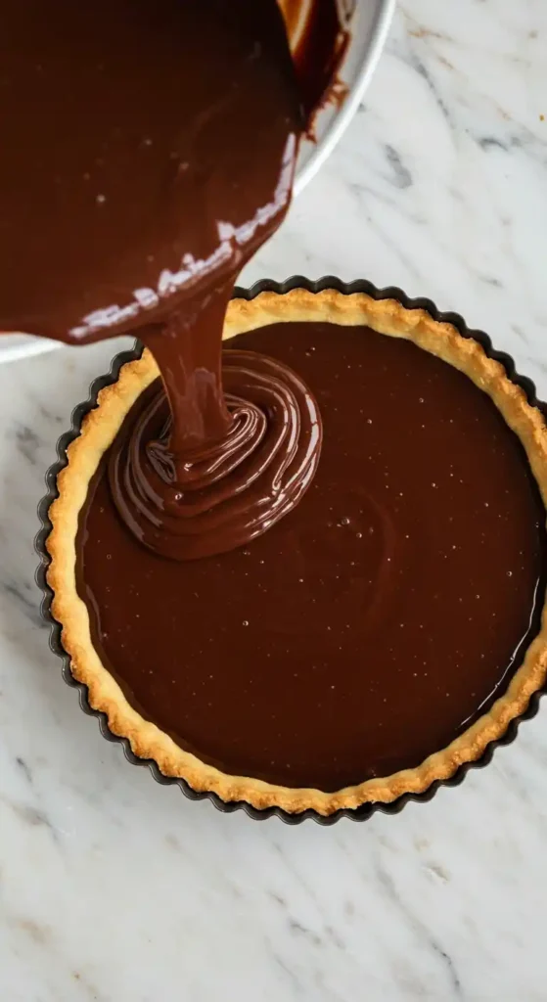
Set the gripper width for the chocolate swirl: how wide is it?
10.0cm
